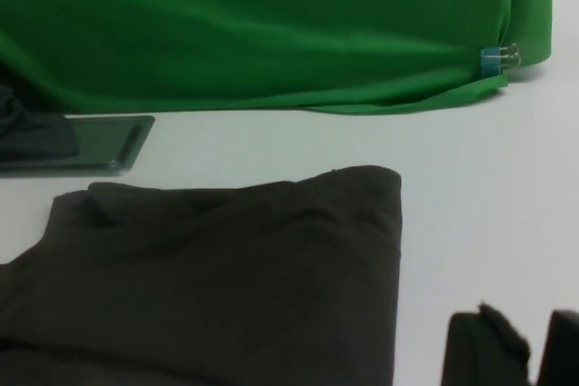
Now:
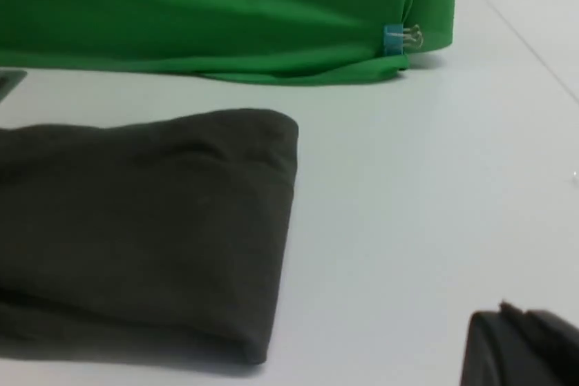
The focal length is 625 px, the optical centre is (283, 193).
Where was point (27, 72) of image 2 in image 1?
[154, 117]
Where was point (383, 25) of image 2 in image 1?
[480, 49]
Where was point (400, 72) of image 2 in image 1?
[499, 88]
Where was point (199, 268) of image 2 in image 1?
[326, 345]
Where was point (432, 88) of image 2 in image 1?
[530, 108]
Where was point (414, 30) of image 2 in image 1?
[511, 50]
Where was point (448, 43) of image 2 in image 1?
[547, 56]
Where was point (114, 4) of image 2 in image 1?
[224, 53]
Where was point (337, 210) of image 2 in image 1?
[441, 265]
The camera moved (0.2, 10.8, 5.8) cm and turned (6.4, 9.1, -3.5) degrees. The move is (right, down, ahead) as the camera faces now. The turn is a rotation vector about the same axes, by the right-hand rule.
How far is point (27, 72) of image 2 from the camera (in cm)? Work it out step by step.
In image 1: (154, 117)
Lens distortion: small
Without the rotation = (154, 117) rotated by (-6.4, -9.1, 3.5) degrees = (51, 174)
Parallax in y = 174 − 72 = 102 px
Pixels from centre = 174 − 193 = -19 px
Depth = (focal length × move down − pixels from centre × move ahead) ÷ parallax = (625 × 10.8 − (-19) × 5.8) ÷ 102 = (6750 − (-110.2)) ÷ 102 = 6860.2 ÷ 102 = 67.3 cm
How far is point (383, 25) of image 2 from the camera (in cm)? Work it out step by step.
In image 1: (480, 49)
Lens distortion: small
Without the rotation = (480, 49) rotated by (-6.4, -9.1, 3.5) degrees = (379, 134)
Parallax in y = 134 − 25 = 109 px
Pixels from centre = 134 − 193 = -59 px
Depth = (focal length × move down − pixels from centre × move ahead) ÷ parallax = (625 × 10.8 − (-59) × 5.8) ÷ 109 = (6750 − (-342.2)) ÷ 109 = 7092.2 ÷ 109 = 65.1 cm
